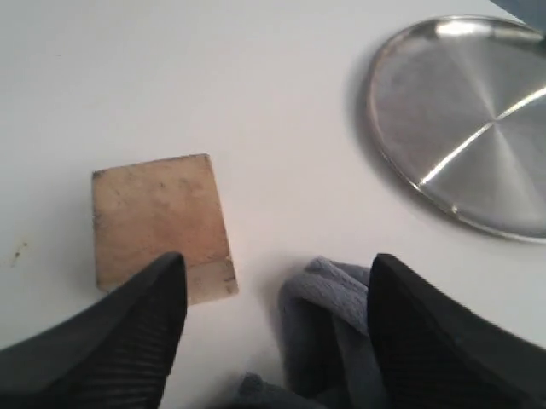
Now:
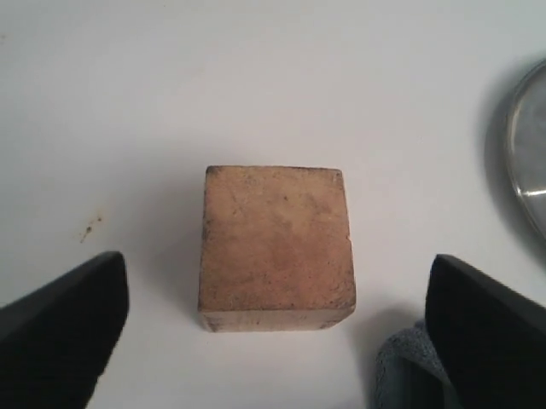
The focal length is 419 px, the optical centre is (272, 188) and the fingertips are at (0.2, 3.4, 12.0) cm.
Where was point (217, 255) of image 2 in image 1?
[108, 240]
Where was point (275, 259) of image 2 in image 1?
[158, 234]
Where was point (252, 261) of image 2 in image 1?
[138, 239]
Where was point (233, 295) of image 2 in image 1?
[125, 268]
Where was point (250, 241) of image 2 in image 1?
[134, 224]
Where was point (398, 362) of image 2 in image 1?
[294, 303]
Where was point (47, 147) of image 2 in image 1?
out of view
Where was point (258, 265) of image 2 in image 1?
[143, 241]
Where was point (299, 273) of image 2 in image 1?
[179, 240]
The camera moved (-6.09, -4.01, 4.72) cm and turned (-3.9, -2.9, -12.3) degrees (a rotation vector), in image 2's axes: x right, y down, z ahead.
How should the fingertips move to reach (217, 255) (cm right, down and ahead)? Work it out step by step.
Match in image 1: (108, 240)
Lens distortion: small
Without the rotation = (108, 240) rotated by (3.9, 2.9, 12.3) degrees = (128, 178)
Shift in x = 128 - 217 = -89 px
Pixels from centre = 128 - 272 = -144 px
Depth = (focal length · move right - pixels from centre · move ahead) / shift = (419 · (-6.09) - (-144) · 4.72) / (-89) = (-2551.71 - (-679.68)) / (-89) = -1872.03 / (-89) = 21.0 cm
Right of the camera = (x - centre x) · depth / focal length = (217 - 272) · 21.0 / 419 = -2.8 cm
Down from the camera = (y - centre y) · depth / focal length = (255 - 188) · 21.0 / 419 = 3.4 cm
From the fingertips = (right, down, depth) - fingertips = (-2.8, 3.4, 21.0) - (0.2, 3.4, 12.0) = (-3.0, 0.0, 9.0) cm
If I closed now, would that point be between the fingertips? no
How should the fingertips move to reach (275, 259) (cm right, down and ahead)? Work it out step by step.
Match in image 1: (158, 234)
Lens distortion: small
Without the rotation = (158, 234) rotated by (3.9, 2.9, 12.3) degrees = (177, 182)
Shift in x = 177 - 275 = -98 px
Pixels from centre = 177 - 272 = -95 px
Depth = (focal length · move right - pixels from centre · move ahead) / shift = (419 · (-6.09) - (-95) · 4.72) / (-98) = (-2551.71 - (-448.4)) / (-98) = -2103.31 / (-98) = 21.5 cm
Right of the camera = (x - centre x) · depth / focal length = (275 - 272) · 21.5 / 419 = 0.2 cm
Down from the camera = (y - centre y) · depth / focal length = (259 - 188) · 21.5 / 419 = 3.6 cm
From the fingertips = (right, down, depth) - fingertips = (0.2, 3.6, 21.5) - (0.2, 3.4, 12.0) = (0.0, 0.2, 9.5) cm
If I closed now, would that point be between the fingertips? no
